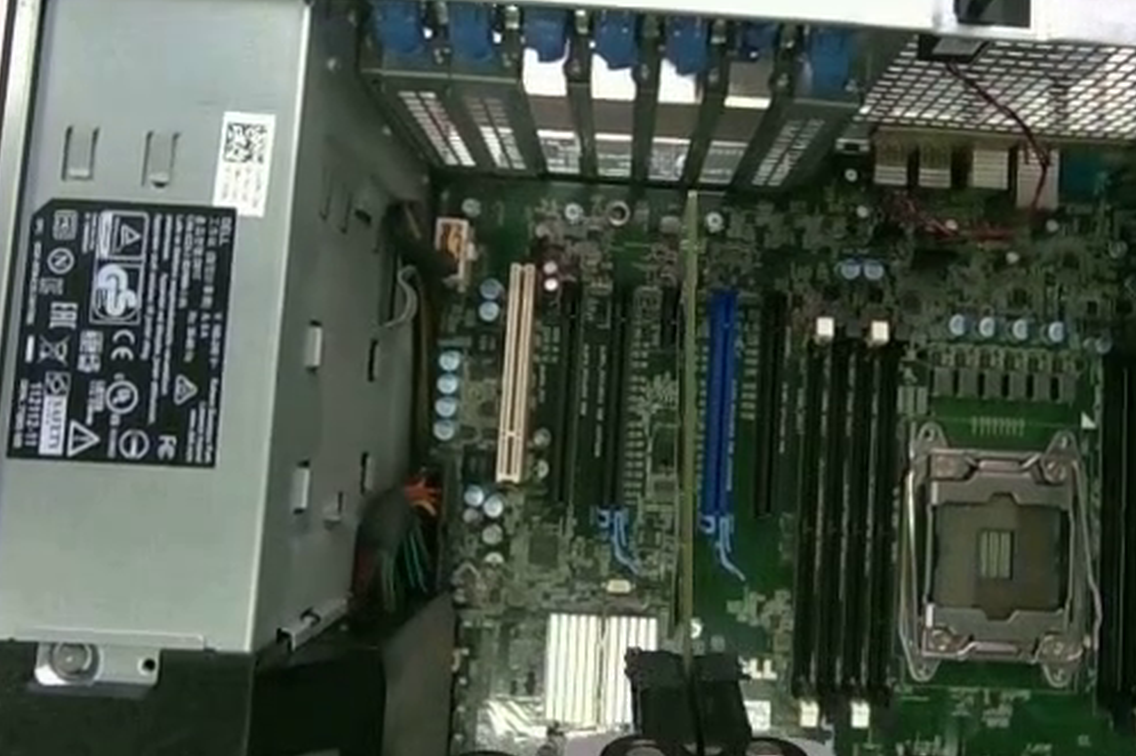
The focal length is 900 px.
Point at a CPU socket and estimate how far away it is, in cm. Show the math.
Pixel: (995, 528)
Edges: (995, 660), (1005, 450)
Span in pixels = sqrt((1005 - 995)**2 + (660 - 450)**2) = 210 px
True span ~ 8.3 cm
Distance from the camera = focal length * true span / span in pixels = 900 * 8.3 / 210 = 35.6 cm
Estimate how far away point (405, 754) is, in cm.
26.7
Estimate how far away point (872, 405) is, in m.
0.362
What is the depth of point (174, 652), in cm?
21.0
